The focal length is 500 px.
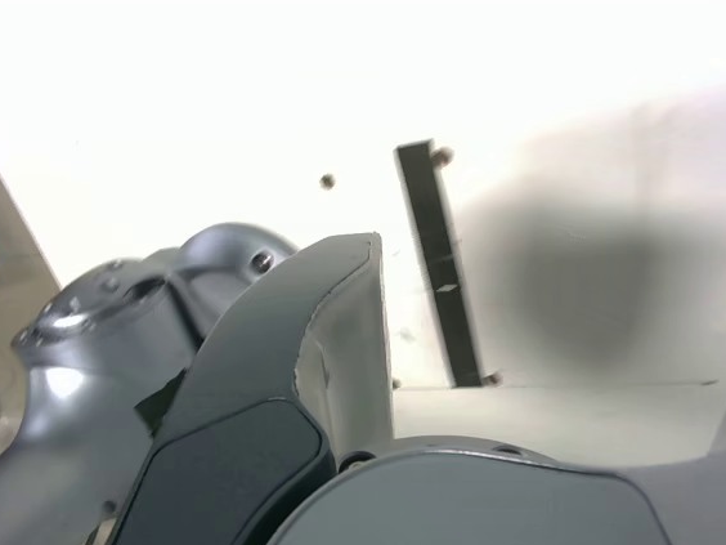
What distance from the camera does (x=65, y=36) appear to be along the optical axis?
0.286 m

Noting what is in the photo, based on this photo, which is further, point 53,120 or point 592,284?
point 53,120

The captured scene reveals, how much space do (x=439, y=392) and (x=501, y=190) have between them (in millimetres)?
135

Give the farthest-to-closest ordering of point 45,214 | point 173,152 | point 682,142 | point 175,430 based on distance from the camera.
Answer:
point 45,214 > point 173,152 > point 682,142 > point 175,430

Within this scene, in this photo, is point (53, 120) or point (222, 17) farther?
point (53, 120)

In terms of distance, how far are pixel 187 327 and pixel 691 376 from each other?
261 mm

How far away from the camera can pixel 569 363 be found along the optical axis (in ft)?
0.909

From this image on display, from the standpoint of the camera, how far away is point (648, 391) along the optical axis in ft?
0.882

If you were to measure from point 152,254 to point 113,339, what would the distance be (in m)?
0.117

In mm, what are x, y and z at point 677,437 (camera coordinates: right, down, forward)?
(179, 93, 276)

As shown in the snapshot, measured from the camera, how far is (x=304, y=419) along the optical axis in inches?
2.77

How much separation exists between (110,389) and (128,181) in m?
0.145

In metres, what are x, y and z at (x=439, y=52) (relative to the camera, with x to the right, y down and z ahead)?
(0.035, -0.100, 0.230)

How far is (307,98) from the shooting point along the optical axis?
0.258 metres

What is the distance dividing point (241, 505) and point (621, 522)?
0.043 metres

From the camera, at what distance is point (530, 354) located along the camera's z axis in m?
0.282

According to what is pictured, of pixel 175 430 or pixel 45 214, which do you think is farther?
pixel 45 214

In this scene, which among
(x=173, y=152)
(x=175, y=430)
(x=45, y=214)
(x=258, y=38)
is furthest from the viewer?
(x=45, y=214)

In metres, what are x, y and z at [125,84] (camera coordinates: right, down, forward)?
(-0.134, -0.106, 0.287)

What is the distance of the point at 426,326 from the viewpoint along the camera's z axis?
0.295m

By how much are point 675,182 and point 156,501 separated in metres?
0.240

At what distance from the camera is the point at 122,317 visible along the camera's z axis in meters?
0.226

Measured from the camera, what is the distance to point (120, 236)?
33.8 centimetres
